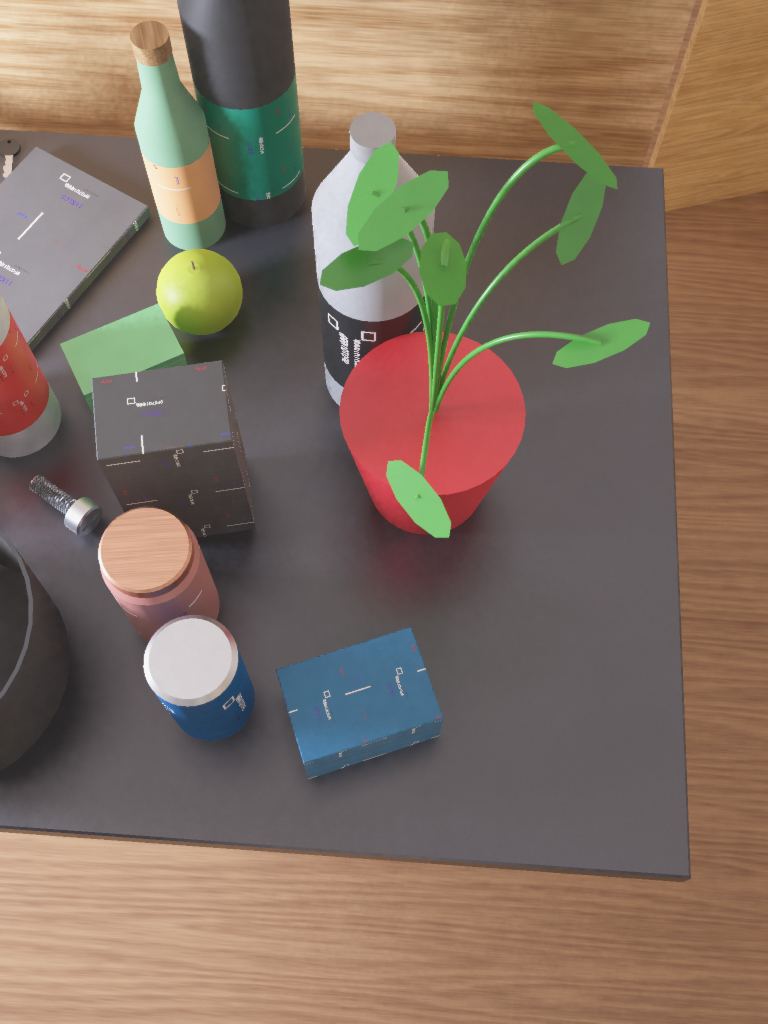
(1) Measured from the camera, is the jar located at (x=156, y=569) farther than the bottle located at (x=175, y=145)? Answer yes or no.
Solution: No
(2) How far does pixel (x=514, y=458) lie from the point of view of this shot (millimetres)? Use a full sentence.
Solution: The estimated depth of pixel (x=514, y=458) from the camera is 972 mm.
(3) Is it pixel (x=311, y=143) or pixel (x=162, y=497) that's closer to the camera? Use a full sentence.
Solution: Of pixel (x=311, y=143) and pixel (x=162, y=497), nearest the camera position is pixel (x=162, y=497).
(4) What is the true 3D distance from pixel (x=463, y=426) to the jar located at (x=156, y=569) (millimetres)? Use a full sentence.
Solution: Measured in 3D, the distance from pixel (x=463, y=426) to the jar located at (x=156, y=569) is 251 mm.
(5) Between pixel (x=93, y=189) and the box located at (x=360, y=702), which is further from where the shot was taken? Use a full sentence.
Solution: In terms of distance to the camera, between the box located at (x=360, y=702) and pixel (x=93, y=189) the larger belongs to pixel (x=93, y=189).
(6) Distance of pixel (x=230, y=663) from camera < 2000 mm? Answer yes or no.
Solution: Yes
(7) Guess how far pixel (x=463, y=426) is from the lens. In millimetres, please. Tell me briefly.
Solution: The depth of pixel (x=463, y=426) is 840 mm.
